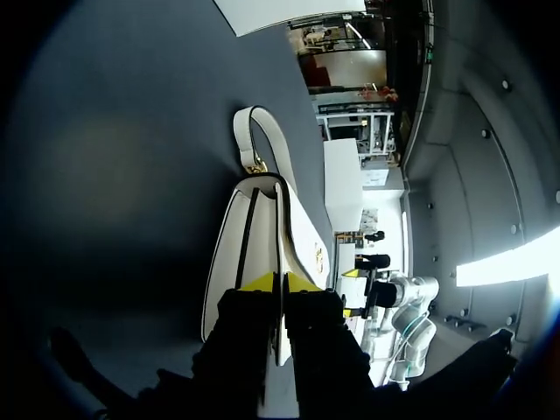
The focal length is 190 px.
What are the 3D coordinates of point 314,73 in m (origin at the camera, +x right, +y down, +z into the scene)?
(0.832, -3.215, 3.522)

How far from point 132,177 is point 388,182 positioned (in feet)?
18.573

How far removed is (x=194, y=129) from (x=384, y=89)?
357.5 cm

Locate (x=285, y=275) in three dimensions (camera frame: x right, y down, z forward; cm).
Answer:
(0.4, 4.2, 11.1)

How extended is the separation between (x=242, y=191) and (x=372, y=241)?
17.628ft

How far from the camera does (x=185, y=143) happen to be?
0.350 feet

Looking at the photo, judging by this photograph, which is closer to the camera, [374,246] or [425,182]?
[425,182]

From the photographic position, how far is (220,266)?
0.125 meters

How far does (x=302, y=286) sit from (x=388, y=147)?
441.9 centimetres

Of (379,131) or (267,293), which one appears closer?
(267,293)

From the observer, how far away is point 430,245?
11.795 ft

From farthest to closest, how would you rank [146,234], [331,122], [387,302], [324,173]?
[331,122]
[324,173]
[387,302]
[146,234]

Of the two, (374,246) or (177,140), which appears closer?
(177,140)

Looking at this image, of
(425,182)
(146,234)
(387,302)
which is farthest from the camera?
(425,182)

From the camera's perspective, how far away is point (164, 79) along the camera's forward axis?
0.081 meters

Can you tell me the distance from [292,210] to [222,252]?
0.060m

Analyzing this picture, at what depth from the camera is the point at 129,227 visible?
70 mm

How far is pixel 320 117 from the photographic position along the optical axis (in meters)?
2.876

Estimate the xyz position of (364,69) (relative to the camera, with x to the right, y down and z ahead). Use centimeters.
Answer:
(203.5, -334.0, 317.0)

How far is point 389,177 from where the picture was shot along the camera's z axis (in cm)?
468.2

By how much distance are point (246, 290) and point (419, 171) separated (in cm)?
532.5

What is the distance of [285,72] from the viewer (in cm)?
32.1

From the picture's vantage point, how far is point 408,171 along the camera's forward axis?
173.08 inches
